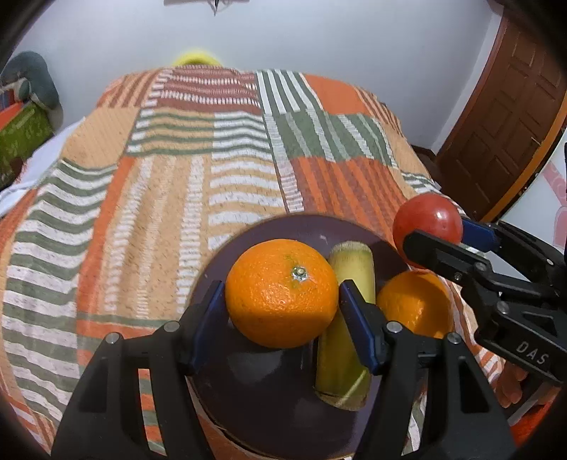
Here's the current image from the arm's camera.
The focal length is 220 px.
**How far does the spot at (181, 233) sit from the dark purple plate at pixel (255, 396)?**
139 mm.

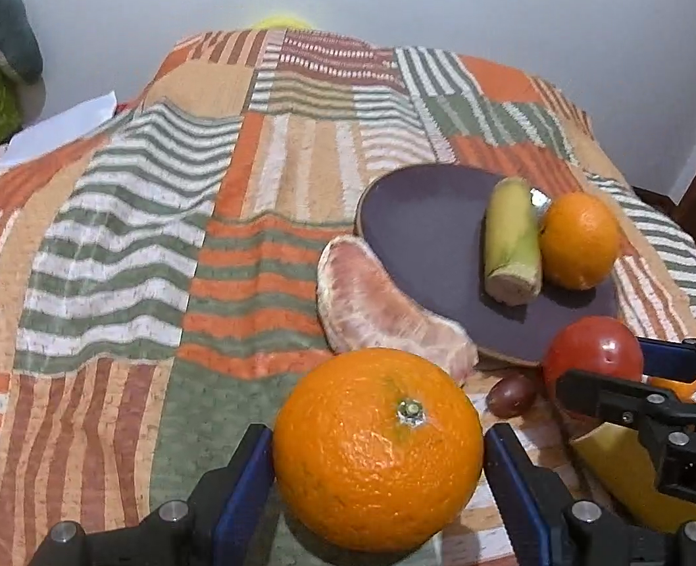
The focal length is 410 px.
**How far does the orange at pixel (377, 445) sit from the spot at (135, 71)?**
1495 mm.

